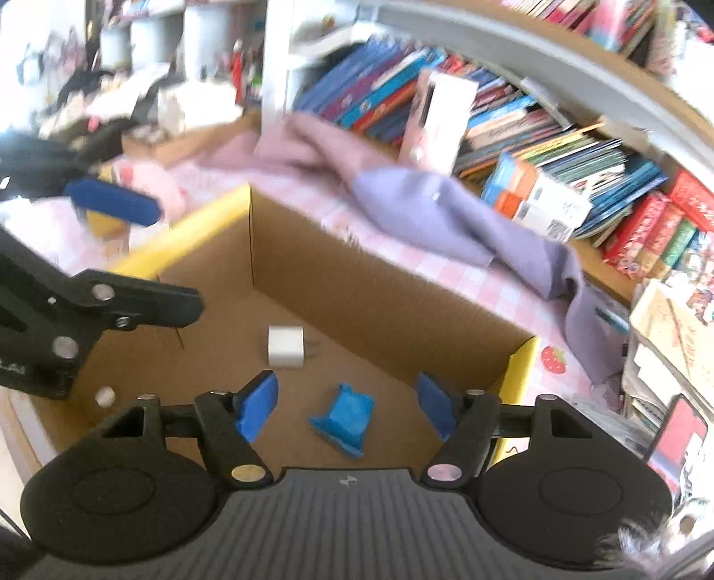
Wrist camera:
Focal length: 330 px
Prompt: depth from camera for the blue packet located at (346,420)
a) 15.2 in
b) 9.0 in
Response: b

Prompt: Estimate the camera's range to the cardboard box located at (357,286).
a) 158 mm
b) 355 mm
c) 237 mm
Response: c

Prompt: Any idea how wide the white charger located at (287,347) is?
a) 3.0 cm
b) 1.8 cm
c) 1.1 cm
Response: a

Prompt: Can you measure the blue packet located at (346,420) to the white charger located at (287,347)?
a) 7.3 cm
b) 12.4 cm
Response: a

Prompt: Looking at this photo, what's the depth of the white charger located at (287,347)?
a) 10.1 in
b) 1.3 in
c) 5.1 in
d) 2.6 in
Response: a

